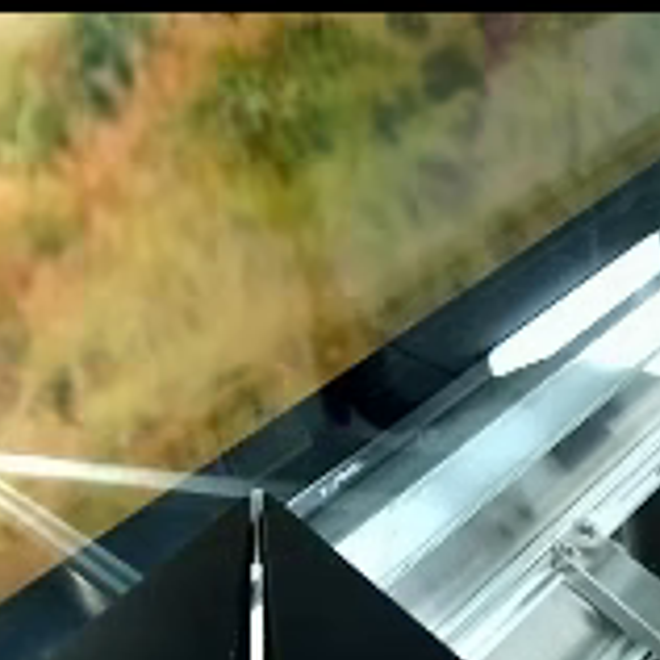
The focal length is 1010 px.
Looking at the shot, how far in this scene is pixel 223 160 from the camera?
40.8 centimetres

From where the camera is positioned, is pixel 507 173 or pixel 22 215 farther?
pixel 507 173

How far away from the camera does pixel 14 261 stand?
0.35 m

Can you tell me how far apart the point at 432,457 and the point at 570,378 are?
114 millimetres

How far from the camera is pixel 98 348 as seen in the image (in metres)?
0.38

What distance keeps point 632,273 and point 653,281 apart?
21 millimetres

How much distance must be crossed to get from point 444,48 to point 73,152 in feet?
0.67

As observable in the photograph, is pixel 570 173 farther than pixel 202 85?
Yes

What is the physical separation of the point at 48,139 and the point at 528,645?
41.5cm

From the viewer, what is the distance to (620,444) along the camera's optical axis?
654 mm

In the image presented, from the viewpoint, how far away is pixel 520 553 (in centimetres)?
58.8

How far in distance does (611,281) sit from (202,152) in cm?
31.3

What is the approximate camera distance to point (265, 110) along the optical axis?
1.372 ft

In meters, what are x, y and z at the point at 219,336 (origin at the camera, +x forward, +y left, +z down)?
(0.423, 0.047, 0.003)

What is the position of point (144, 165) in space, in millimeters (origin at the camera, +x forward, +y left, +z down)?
(382, 71, -63)

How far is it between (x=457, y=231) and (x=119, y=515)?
22.6 centimetres

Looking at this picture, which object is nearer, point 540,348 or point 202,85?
point 202,85

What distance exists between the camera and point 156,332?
1.315ft

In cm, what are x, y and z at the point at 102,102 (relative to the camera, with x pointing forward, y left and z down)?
(36.5, 8.3, -8.3)

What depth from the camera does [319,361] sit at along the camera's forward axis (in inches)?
18.41

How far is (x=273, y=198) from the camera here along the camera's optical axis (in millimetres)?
430
